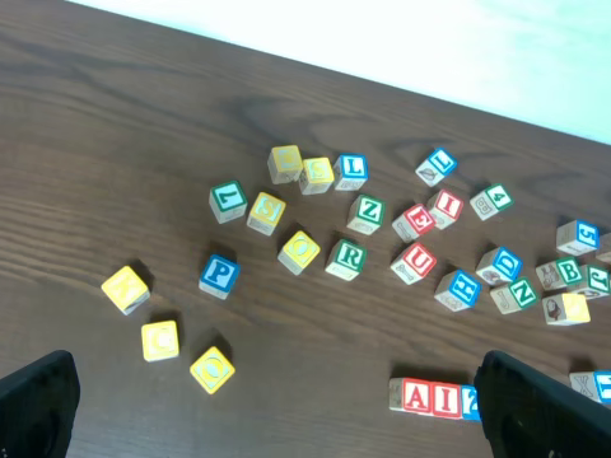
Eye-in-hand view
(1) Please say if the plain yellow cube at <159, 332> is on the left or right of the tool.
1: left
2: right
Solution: 1: left
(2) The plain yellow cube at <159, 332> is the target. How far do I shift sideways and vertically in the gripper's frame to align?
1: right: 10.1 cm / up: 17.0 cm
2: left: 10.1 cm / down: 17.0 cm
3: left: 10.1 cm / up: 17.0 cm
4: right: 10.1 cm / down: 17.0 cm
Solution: 2: left: 10.1 cm / down: 17.0 cm
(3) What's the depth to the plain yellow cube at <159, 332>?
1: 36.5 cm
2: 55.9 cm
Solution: 1: 36.5 cm
